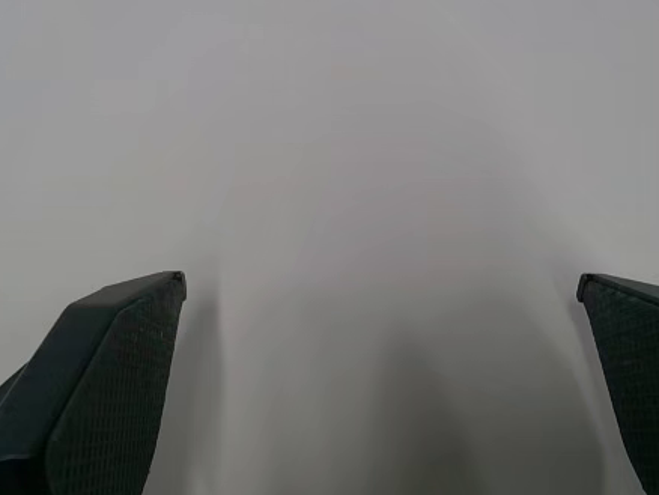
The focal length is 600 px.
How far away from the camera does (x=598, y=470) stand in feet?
0.30

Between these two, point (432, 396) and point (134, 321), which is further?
point (432, 396)

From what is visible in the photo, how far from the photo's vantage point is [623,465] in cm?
9.3

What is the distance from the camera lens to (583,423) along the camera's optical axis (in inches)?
3.85

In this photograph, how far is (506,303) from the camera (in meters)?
0.11

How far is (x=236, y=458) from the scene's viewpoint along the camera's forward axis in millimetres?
97

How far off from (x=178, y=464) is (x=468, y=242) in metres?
0.07

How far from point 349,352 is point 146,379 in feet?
0.13

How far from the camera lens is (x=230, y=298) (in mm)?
118

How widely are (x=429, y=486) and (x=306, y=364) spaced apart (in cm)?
3.0

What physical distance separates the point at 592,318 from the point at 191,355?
0.228 feet

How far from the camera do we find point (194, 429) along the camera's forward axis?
0.330 ft

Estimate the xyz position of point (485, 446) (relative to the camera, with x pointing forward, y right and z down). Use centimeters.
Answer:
(9.7, 2.6, 3.3)

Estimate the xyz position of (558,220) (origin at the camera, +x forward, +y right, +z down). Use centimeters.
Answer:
(12.9, 5.0, -0.6)

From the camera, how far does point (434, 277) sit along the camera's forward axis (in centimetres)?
11.9

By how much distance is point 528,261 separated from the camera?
121mm

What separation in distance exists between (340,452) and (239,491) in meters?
0.02

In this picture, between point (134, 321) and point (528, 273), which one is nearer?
point (134, 321)

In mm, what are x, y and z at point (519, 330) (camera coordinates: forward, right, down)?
(110, 35, 15)

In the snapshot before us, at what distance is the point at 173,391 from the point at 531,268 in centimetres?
7.3
